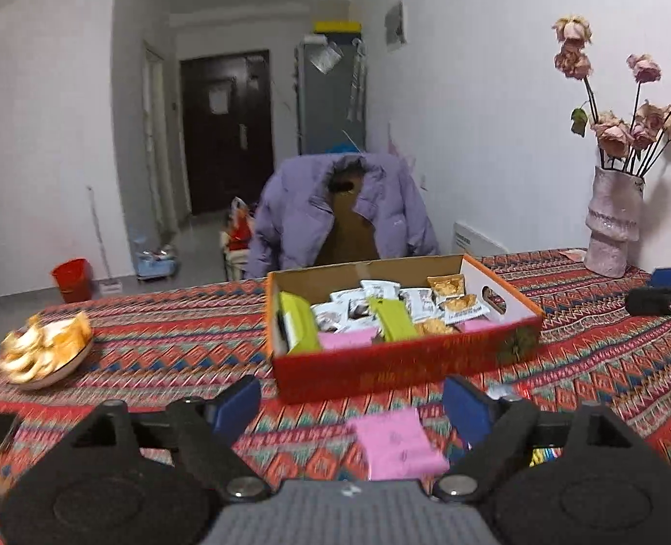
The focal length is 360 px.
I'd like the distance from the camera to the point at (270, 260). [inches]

54.2 inches

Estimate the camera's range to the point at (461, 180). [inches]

60.9 inches

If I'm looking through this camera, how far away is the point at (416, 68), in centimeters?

180.1 centimeters

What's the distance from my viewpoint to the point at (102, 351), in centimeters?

46.8 centimeters

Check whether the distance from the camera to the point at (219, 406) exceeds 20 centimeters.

no

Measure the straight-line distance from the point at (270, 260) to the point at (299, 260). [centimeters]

14.0 centimeters

